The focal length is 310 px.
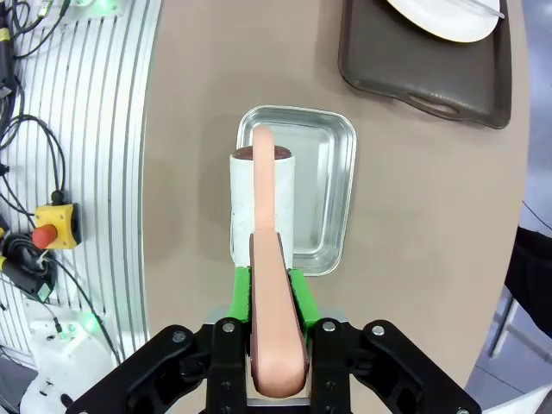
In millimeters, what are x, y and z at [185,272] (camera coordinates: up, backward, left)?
(-79, -394, 121)

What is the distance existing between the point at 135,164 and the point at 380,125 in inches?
15.78

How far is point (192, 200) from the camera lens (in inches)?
14.85

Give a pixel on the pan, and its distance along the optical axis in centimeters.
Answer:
(328, 198), 36.9 centimeters

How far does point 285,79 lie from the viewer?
359 mm

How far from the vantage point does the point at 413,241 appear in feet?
1.354

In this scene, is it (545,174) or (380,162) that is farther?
(545,174)

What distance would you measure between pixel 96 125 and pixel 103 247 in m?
0.226

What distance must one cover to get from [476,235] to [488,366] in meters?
1.696

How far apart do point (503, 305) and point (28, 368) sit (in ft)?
7.183

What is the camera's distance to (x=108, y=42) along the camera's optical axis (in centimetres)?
45.2

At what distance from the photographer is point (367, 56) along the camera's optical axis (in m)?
0.355

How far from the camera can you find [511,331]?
1411 mm

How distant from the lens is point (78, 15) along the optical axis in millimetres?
426

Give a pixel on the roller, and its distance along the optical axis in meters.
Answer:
(251, 203), 0.183 meters

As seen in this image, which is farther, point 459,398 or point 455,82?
point 455,82

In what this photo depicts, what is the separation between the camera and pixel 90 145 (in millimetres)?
487

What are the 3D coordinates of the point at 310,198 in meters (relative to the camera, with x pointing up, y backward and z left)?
(0.017, -0.380, -0.041)
